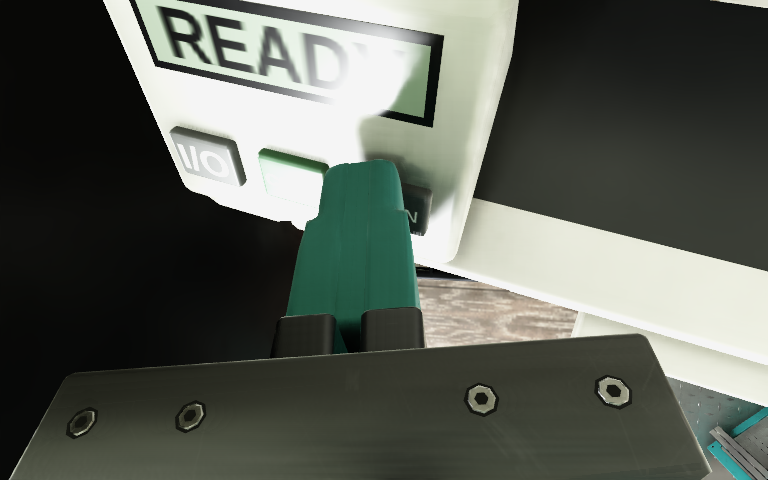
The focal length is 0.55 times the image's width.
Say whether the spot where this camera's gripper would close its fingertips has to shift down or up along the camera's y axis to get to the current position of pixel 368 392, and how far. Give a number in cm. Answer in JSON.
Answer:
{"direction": "down", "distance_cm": 3.1}

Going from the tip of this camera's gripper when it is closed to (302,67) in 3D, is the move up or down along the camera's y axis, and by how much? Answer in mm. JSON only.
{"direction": "up", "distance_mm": 35}

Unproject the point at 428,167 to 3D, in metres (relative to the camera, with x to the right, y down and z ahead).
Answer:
(0.012, -0.020, 0.120)

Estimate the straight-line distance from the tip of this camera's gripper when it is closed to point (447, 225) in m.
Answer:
0.024

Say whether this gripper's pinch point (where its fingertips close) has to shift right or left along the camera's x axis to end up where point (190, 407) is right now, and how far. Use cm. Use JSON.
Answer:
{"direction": "left", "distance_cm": 2.5}

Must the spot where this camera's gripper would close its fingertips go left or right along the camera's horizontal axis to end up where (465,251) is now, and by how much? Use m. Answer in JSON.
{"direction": "right", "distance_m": 0.035}

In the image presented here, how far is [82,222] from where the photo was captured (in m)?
0.202

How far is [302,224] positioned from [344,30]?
9.1 cm

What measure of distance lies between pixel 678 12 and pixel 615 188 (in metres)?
0.059

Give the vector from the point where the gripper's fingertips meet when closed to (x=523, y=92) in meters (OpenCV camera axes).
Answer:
(0.053, -0.044, 0.021)

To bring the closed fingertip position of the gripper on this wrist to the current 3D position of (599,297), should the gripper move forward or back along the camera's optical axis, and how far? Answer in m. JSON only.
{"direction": "forward", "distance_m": 0.020}

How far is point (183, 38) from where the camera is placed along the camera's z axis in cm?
11.6

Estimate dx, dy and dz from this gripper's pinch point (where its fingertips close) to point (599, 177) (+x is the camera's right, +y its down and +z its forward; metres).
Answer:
(0.078, -0.013, 0.017)

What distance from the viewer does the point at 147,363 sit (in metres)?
0.245

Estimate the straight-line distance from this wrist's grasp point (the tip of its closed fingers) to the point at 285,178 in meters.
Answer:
0.030

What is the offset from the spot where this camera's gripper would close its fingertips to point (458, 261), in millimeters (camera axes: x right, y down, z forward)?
(32, 17, 30)

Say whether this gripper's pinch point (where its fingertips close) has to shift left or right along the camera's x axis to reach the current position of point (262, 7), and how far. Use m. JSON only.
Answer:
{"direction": "left", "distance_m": 0.025}

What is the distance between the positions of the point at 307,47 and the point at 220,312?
25.0 cm

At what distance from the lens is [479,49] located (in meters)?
0.092

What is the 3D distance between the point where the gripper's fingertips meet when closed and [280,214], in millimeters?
45
